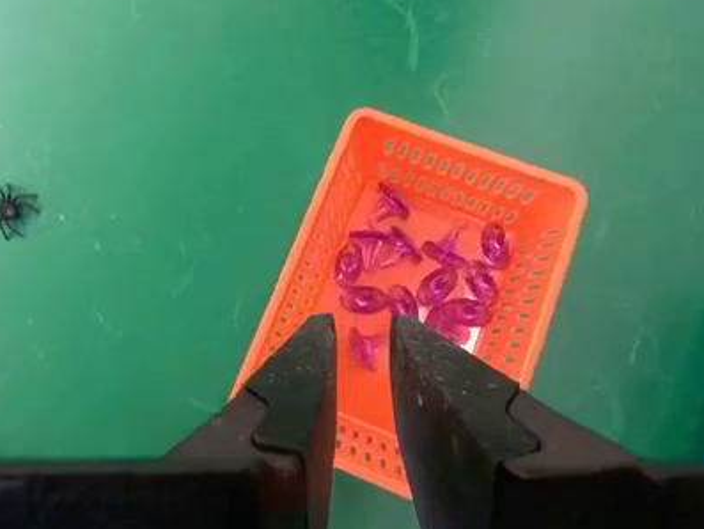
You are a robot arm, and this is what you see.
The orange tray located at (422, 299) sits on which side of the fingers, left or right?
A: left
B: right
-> B
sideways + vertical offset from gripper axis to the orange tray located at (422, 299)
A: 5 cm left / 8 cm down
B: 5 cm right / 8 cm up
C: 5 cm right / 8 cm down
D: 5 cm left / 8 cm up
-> C
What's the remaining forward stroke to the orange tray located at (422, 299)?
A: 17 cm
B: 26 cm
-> A
